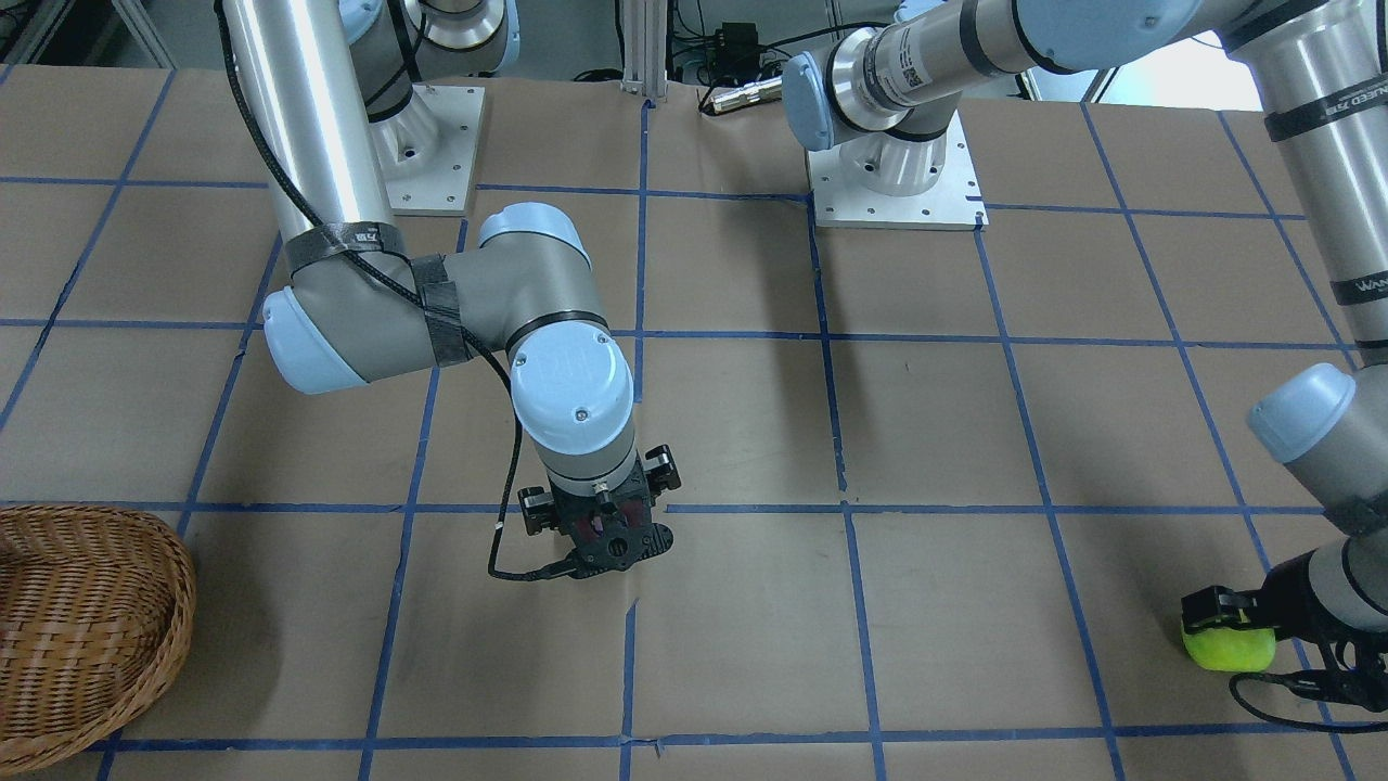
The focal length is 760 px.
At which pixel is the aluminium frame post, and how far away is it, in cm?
(644, 61), 114.5 cm
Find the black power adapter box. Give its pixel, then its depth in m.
(732, 52), 2.239 m
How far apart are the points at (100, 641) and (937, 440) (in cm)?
91.2
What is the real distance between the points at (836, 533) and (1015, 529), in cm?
20.6
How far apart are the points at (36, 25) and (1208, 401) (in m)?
3.177
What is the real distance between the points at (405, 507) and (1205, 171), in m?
1.244
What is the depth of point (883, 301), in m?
1.019
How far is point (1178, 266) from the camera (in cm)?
107.7
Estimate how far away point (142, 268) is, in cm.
98.7
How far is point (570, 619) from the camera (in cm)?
79.2
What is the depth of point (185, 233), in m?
1.017
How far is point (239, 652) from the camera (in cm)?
76.0
